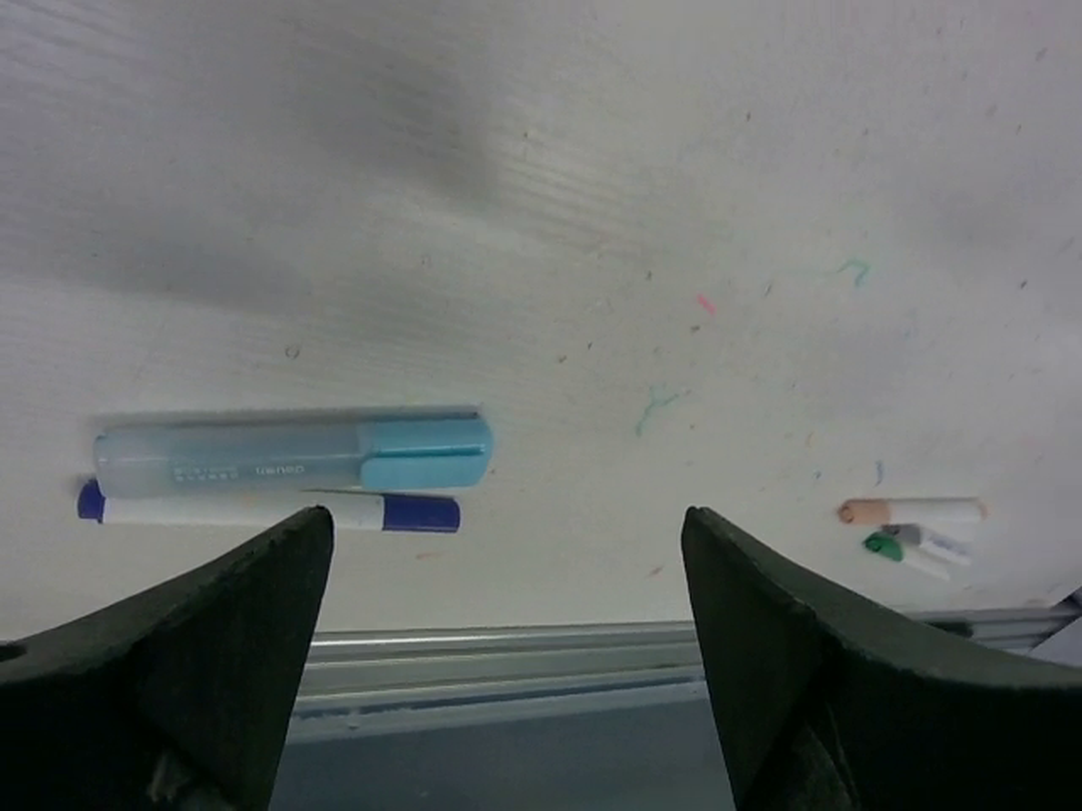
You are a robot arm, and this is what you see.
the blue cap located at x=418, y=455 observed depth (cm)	21.4
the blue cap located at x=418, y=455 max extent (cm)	4.1
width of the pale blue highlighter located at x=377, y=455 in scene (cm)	2.1
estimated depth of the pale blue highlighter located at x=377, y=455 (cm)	20.9
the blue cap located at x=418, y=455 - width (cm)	2.3
